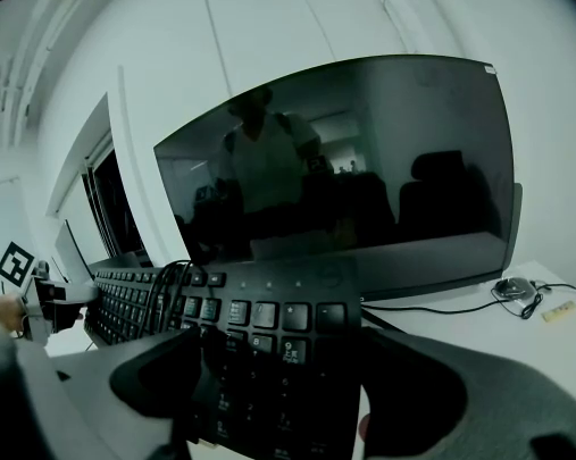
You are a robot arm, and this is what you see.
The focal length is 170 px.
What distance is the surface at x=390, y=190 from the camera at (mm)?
217

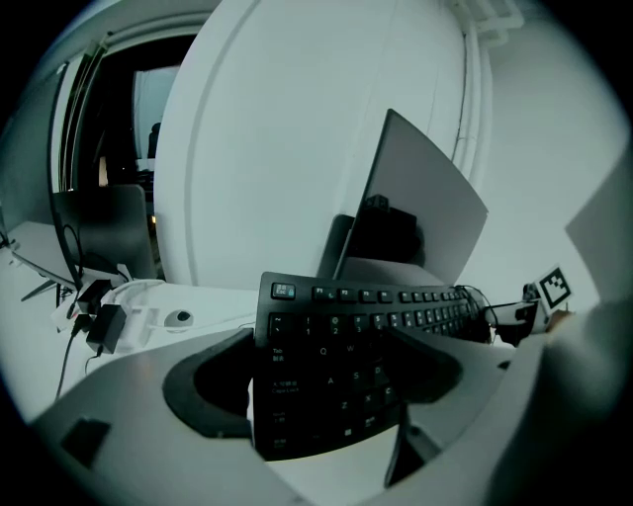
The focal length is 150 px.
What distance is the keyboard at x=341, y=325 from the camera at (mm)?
105

